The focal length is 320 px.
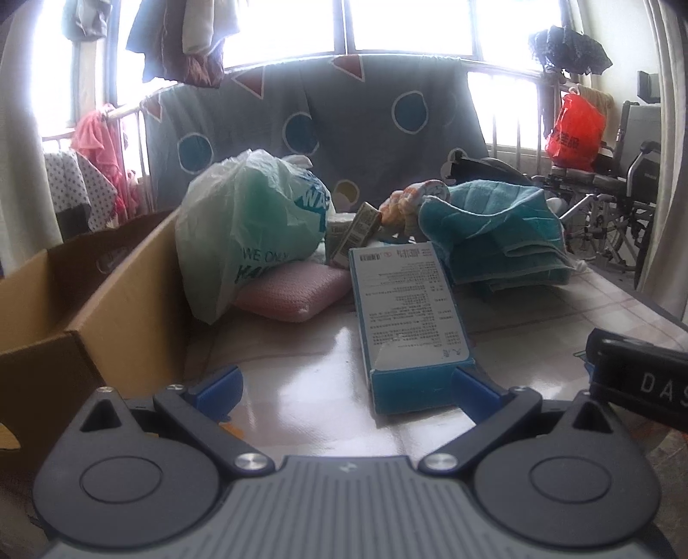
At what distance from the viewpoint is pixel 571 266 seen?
0.291m

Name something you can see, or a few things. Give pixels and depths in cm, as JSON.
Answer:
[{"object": "rolled patterned cloth", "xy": [412, 198], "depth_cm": 31.7}, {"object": "open cardboard box", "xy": [99, 301], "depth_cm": 13.7}, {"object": "grey blanket", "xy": [327, 124], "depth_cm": 142.2}, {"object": "folded teal towel", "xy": [499, 231], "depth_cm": 28.7}]

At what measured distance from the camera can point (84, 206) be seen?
886 mm

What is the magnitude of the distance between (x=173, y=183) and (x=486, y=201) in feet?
5.468

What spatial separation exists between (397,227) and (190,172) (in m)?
1.515

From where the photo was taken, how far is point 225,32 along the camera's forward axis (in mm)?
894

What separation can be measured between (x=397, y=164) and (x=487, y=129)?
603 mm

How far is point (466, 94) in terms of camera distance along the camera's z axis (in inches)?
54.13

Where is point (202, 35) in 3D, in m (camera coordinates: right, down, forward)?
(-0.532, -0.980, 0.823)

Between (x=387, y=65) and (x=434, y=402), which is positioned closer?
(x=434, y=402)

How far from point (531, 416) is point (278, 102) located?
1.671 metres

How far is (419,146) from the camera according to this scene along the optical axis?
1.476 meters

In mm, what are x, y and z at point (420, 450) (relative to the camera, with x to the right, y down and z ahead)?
(45, 91, 168)

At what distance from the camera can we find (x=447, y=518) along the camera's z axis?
4.5 cm

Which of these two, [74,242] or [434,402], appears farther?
[74,242]

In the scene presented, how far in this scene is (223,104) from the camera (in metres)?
1.349

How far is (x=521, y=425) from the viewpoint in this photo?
0.240 ft

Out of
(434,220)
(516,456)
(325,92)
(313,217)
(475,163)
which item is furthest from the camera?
(325,92)
